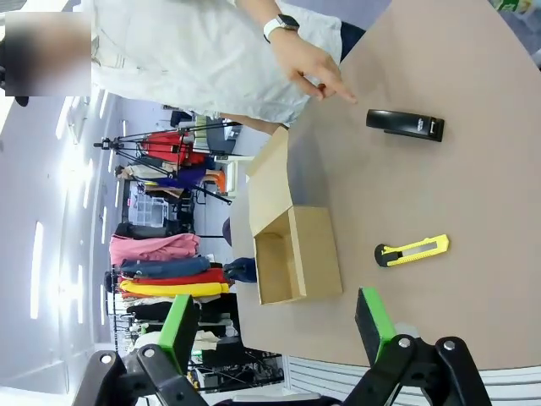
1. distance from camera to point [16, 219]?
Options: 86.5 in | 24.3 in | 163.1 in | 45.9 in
86.5 in
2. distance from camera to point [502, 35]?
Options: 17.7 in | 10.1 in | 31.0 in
10.1 in
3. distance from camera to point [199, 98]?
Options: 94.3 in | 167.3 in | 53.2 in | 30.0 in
30.0 in
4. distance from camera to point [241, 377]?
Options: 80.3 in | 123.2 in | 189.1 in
123.2 in
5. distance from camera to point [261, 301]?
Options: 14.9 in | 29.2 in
29.2 in
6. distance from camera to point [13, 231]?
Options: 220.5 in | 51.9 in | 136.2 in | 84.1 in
84.1 in
